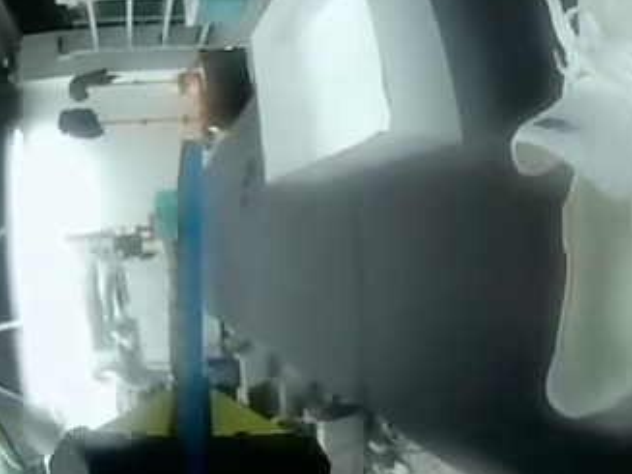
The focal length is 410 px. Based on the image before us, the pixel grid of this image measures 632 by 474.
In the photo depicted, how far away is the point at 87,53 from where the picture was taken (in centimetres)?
396.0

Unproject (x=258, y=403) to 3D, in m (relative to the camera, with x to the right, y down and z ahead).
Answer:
(-0.328, 1.062, 2.449)

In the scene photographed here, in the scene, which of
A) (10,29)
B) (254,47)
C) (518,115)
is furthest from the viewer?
(10,29)

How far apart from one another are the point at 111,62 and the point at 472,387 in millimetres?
4994

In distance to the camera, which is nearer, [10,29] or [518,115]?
[518,115]

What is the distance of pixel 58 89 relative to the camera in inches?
152.93

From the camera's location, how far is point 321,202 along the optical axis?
0.74 m

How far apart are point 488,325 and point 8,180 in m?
4.82

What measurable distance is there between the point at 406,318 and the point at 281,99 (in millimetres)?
409

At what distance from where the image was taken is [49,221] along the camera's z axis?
3780 mm

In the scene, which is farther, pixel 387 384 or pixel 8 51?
pixel 8 51

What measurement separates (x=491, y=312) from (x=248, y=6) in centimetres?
349.5

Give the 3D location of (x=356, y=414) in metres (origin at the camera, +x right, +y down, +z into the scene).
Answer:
(0.247, 0.882, 1.933)

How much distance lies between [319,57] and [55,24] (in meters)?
5.05

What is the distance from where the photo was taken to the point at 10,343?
3.51 m

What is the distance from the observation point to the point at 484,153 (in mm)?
386

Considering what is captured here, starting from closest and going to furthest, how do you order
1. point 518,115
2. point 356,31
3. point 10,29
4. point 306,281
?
point 518,115 < point 356,31 < point 306,281 < point 10,29

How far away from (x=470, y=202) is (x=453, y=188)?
0.03m

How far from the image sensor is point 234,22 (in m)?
3.48

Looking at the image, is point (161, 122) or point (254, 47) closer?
point (254, 47)

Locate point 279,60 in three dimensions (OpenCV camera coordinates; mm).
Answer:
(-51, -312, 682)

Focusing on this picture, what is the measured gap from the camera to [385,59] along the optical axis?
36.8cm

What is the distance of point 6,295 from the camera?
3.51m
